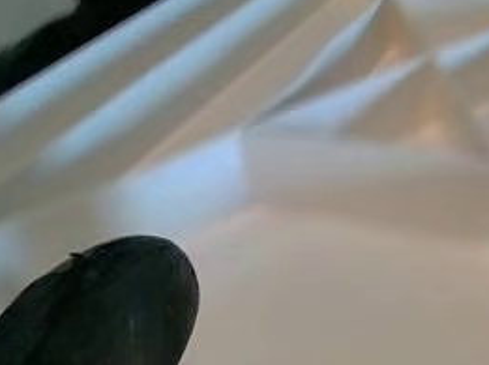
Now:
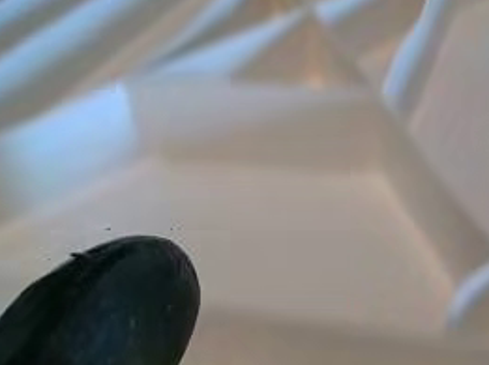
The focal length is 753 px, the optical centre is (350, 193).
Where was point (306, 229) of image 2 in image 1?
[419, 311]
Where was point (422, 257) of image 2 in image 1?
out of view
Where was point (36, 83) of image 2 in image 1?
[154, 121]
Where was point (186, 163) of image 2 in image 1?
[297, 221]
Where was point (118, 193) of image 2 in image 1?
[229, 249]
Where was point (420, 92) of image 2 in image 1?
out of view
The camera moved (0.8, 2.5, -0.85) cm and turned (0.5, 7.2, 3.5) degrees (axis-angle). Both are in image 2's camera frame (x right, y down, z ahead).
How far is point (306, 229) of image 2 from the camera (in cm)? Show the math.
Same point in image 1: (419, 311)
Lens distortion: small
Corrected for the turn = (419, 311) rotated by (-0.5, -7.2, -3.5) degrees = (332, 316)
Parallax in y = 316 - 229 = 87 px
Pixels from centre = 316 - 193 = 123 px
Depth = (focal length * move down - pixels from centre * move ahead) / parallax = (753 * 2.5 - 123 * (-0.85)) / 87 = (1882.5 - (-104.55)) / 87 = 1987.05 / 87 = 22.8 cm
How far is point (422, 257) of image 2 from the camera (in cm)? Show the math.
Same point in image 1: out of view, so can't triangulate
Depth by eye ~ 20.2 cm
